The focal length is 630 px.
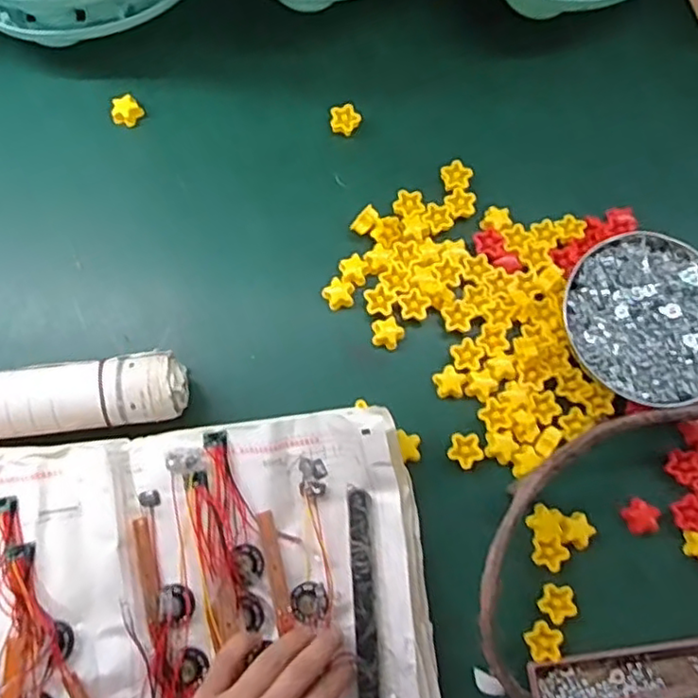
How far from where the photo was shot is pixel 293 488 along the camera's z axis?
468 millimetres

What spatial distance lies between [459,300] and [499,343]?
4.8cm

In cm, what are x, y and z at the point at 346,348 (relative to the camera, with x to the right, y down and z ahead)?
(-0.2, 0.0, 52.7)

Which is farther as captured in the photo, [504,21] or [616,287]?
[504,21]

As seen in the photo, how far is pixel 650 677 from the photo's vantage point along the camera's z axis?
46.0 centimetres

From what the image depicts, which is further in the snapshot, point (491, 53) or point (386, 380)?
point (491, 53)

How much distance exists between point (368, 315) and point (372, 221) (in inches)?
3.09

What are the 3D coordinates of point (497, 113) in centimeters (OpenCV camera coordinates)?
(13.3, -21.2, 57.2)

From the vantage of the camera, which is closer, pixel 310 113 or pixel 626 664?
pixel 626 664

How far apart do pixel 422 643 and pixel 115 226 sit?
1.352ft

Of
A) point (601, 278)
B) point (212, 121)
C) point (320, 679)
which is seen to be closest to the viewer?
point (320, 679)

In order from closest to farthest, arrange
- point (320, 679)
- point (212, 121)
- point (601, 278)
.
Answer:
1. point (320, 679)
2. point (601, 278)
3. point (212, 121)

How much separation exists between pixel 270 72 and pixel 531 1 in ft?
0.77

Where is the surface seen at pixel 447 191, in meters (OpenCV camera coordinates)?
(0.085, -0.136, 0.547)

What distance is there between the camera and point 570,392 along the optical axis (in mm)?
507

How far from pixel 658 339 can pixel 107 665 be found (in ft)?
1.52

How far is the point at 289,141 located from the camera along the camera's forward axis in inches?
22.29

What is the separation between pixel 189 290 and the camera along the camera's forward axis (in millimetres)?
535

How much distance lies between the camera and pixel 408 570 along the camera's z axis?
0.45 m

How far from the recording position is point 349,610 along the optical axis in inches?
17.81

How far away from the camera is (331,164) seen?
0.56 meters

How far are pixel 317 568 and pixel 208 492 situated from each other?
0.317ft

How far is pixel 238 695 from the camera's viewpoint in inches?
15.84
